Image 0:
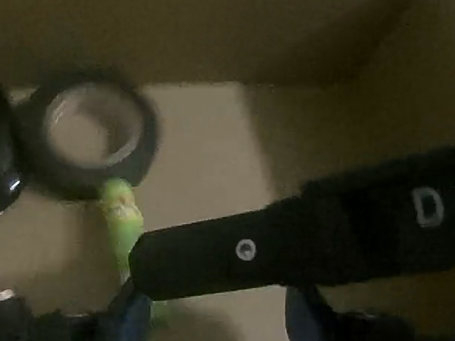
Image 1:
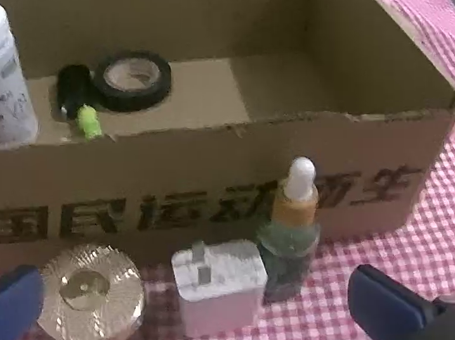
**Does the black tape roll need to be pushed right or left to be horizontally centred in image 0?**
Right

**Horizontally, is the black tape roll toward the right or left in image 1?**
Left

